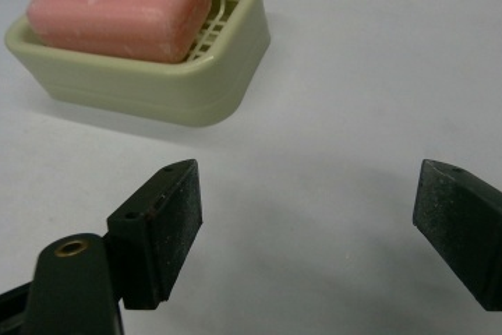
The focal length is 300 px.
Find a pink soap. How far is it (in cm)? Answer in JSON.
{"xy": [138, 30], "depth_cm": 13.6}
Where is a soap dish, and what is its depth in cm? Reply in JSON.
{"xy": [187, 94], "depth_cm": 13.6}
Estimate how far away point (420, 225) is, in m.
0.109
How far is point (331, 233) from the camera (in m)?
0.120
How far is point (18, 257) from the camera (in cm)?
12.6
